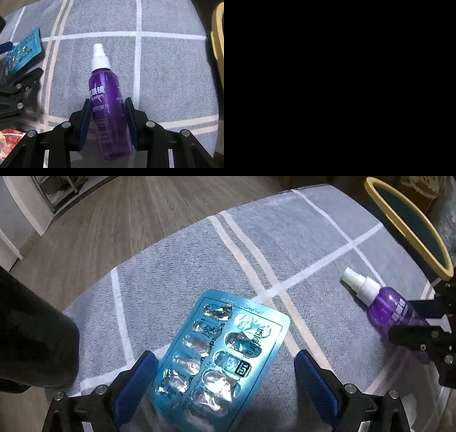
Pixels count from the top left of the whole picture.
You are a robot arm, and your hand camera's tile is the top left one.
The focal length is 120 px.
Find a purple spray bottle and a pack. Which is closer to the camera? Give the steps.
Purple spray bottle: pixel (107, 105), depth ≈ 10.2 cm
Pack: pixel (21, 53), depth ≈ 15.5 cm
Comparison: 10.2 < 15.5
Closer: purple spray bottle
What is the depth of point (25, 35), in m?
0.18
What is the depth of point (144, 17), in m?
0.16
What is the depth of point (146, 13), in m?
0.16
